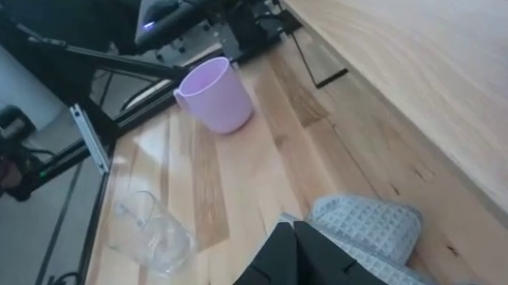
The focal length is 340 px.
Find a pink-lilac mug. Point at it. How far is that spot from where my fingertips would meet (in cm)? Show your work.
Where the fingertips would meet: pixel (286, 234), depth ≈ 10.9 cm
Pink-lilac mug: pixel (215, 93), depth ≈ 46.8 cm
Ahead = object depth − fingertip depth = 46.8 − 10.9 = 35.9 cm
Right of the fingertips ≈ -6.4 cm
Down from the fingertips ≈ -13.6 cm
Straight-line distance = √(ahead² + right² + down²) = √(35.9² + (-6.4)² + (-13.6)²) = 38.9 cm
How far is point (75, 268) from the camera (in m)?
0.499
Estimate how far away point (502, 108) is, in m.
0.154
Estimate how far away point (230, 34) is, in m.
0.733
